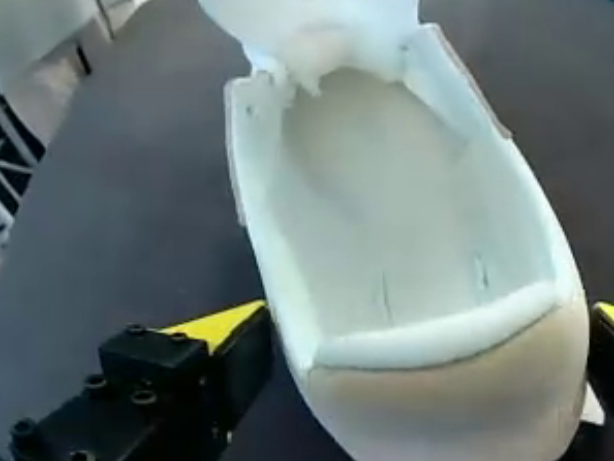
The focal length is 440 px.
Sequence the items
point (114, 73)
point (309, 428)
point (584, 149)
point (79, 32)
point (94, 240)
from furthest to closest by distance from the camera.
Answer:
point (79, 32)
point (114, 73)
point (94, 240)
point (584, 149)
point (309, 428)

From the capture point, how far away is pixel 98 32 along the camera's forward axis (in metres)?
0.832

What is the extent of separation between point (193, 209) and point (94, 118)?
0.260 metres

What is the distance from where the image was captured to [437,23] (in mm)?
346

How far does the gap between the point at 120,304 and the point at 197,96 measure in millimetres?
218

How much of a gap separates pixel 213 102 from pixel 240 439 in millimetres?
286

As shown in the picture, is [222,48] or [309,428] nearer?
[309,428]

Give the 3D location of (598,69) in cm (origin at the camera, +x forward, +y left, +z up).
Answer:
(24.3, -20.5, 11.2)

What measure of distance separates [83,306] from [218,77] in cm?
25.1

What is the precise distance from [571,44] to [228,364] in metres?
0.331

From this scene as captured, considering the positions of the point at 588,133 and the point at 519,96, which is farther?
the point at 519,96

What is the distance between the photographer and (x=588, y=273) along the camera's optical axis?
0.553 ft

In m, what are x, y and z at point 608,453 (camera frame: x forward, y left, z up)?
(0.123, -0.105, -0.094)

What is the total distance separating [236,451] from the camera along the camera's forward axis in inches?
7.21

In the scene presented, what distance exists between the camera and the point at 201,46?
1.567 feet

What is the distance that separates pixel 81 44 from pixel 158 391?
0.966 m

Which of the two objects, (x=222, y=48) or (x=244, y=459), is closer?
(x=244, y=459)

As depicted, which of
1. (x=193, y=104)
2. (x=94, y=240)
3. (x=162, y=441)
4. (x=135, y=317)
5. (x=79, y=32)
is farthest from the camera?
(x=79, y=32)

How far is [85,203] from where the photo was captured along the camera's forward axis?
348 mm

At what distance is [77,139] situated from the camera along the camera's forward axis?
1.430 ft

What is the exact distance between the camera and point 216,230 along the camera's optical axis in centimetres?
27.1

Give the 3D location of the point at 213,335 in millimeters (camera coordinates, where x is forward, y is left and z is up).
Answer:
(96, 22, -24)

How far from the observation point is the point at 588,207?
18.8 centimetres
